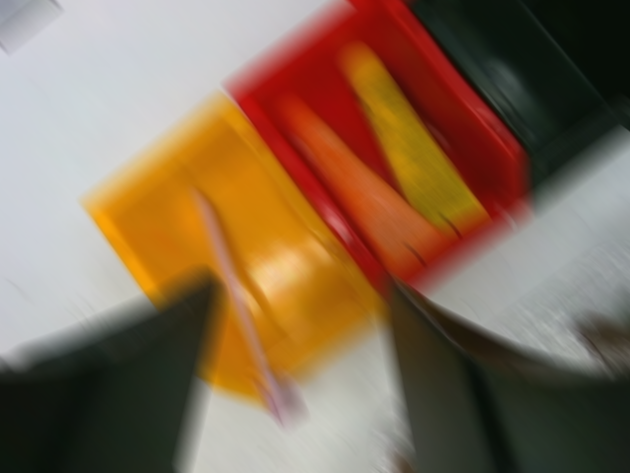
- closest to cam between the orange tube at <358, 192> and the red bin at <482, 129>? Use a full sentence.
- Between the orange tube at <358, 192> and the red bin at <482, 129>, the one closer to the camera is the red bin.
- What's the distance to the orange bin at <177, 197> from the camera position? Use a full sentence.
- The estimated depth of the orange bin at <177, 197> from the camera is 0.296 metres.
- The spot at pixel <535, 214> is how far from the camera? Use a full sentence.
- Measured from the camera, the spot at pixel <535, 214> is 0.303 metres away.
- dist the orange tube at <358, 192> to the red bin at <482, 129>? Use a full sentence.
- Taking depth into account, the orange tube at <358, 192> and the red bin at <482, 129> are 0.087 metres apart.
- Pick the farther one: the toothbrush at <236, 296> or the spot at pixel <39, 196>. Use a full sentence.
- Given the toothbrush at <236, 296> and the spot at pixel <39, 196>, the farther one from the lens is the spot at pixel <39, 196>.
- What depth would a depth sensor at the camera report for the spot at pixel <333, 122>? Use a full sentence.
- From the lens, the spot at pixel <333, 122> is about 0.311 metres away.
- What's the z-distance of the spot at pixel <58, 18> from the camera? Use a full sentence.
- The spot at pixel <58, 18> has a depth from the camera of 0.340 metres.
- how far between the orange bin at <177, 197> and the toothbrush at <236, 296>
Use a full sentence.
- Taking depth into account, the orange bin at <177, 197> and the toothbrush at <236, 296> are 0.088 metres apart.
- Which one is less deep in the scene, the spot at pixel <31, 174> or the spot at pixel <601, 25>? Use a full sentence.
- Out of the spot at pixel <31, 174> and the spot at pixel <601, 25>, closest to the camera is the spot at pixel <601, 25>.
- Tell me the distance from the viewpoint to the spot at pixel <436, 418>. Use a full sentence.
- The depth at the spot at pixel <436, 418> is 0.083 metres.
